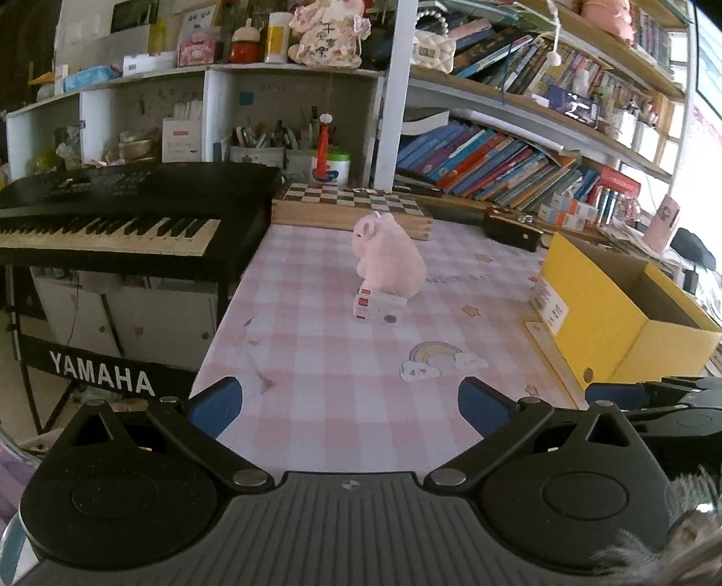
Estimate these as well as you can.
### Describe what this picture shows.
An open black gripper with blue pads faces a table with a pink checked cover, a pink plush toy, a chessboard box and a yellow box, with an electronic keyboard on the left and crowded shelves behind.

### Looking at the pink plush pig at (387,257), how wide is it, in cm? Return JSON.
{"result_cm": 7.7}

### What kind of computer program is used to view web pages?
A web browser

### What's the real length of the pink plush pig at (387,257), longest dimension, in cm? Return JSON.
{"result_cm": 11.0}

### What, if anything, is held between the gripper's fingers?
Nothing is held; the fingers are open and empty.

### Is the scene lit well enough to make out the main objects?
Yes, it is bright enough to see the main objects clearly.

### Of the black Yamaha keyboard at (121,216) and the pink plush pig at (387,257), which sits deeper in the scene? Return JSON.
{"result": "black Yamaha keyboard"}

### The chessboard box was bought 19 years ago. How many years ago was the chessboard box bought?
It was bought 19 years ago.

